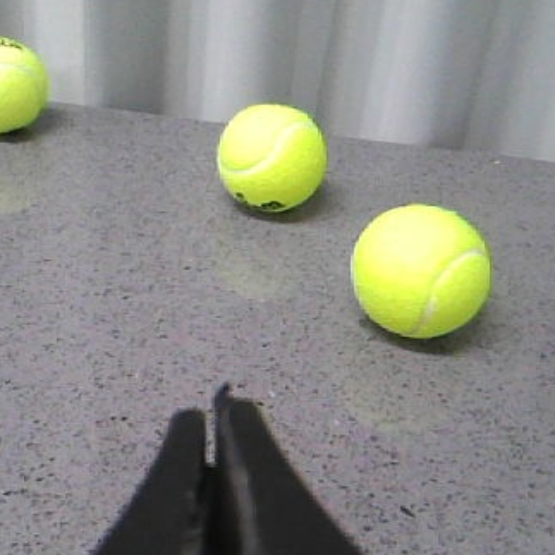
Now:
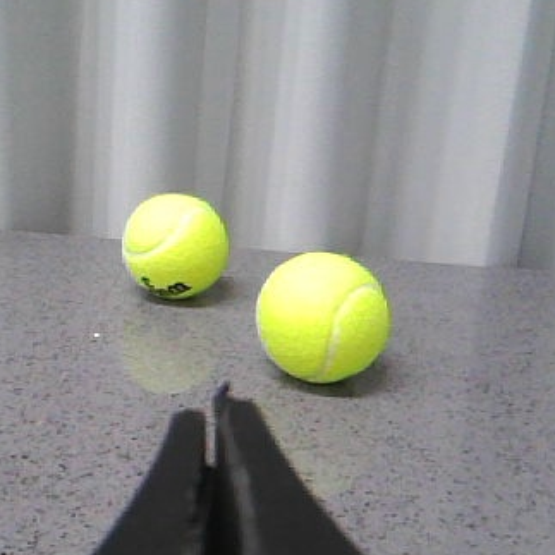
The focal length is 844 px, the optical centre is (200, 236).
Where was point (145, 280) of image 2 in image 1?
[239, 196]
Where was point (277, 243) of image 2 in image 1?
[377, 133]
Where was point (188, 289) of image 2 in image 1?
[283, 206]
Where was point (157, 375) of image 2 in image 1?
[249, 318]
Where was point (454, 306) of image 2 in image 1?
out of view
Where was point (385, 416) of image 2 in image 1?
[475, 382]
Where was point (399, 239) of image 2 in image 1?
[509, 129]
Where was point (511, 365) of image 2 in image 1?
out of view
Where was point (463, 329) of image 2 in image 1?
out of view
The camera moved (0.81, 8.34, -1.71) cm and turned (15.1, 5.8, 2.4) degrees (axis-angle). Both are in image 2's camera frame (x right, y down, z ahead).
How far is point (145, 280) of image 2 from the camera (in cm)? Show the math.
In image 1: (239, 196)
Lens distortion: small
Corrected for the turn = (239, 196) rotated by (-15.1, -5.8, -2.4) degrees = (156, 422)
Parallax in y = 422 − 280 = 142 px
Pixels from centre = 422 − 236 = 186 px
Depth = (focal length × move down − pixels from centre × move ahead) / parallax = (844 × 8.34 − 186 × (-1.71)) / 142 = (7038.96 − (-318.06)) / 142 = 7357.02 / 142 = 51.8 cm
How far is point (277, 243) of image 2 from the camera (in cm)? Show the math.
In image 1: (377, 133)
Lens distortion: small
Corrected for the turn = (377, 133) rotated by (-15.1, -5.8, -2.4) degrees = (289, 351)
Parallax in y = 351 − 243 = 108 px
Pixels from centre = 351 − 236 = 115 px
Depth = (focal length × move down − pixels from centre × move ahead) / parallax = (844 × 8.34 − 115 × (-1.71)) / 108 = (7038.96 − (-196.65)) / 108 = 7235.61 / 108 = 67.0 cm
